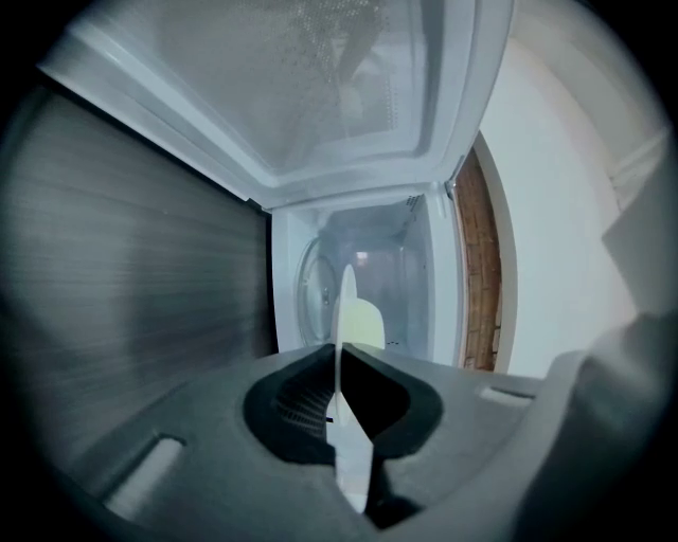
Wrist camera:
**i need the depth for the spot at pixel 259,237
(in cm) Roughly is fine. Answer in JSON.**
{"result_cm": 21}

**Camera distance of the spot at pixel 307,299, in cm? Roughly is fine. Answer in JSON.**
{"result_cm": 24}

**Say which is more distant from the camera: the spot at pixel 463,158 or the spot at pixel 395,203. Answer in JSON.**
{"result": "spot at pixel 395,203"}

**Which of the two, the spot at pixel 195,337 or the spot at pixel 457,304, is further from the camera? Answer in JSON.**
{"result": "spot at pixel 457,304"}

**Tell me the distance from the camera to the spot at pixel 275,140. (in cm) Roughly is fine. Answer in JSON.**
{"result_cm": 11}

**Distance between the spot at pixel 307,299 and the spot at pixel 275,140 please
(in cm) Roughly is fine. Answer in JSON.**
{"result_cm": 21}

**Give an estimate of the distance between the spot at pixel 395,203 and the spot at pixel 463,158. (in cm) Roughly is fine. Answer in JSON.**
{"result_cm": 10}

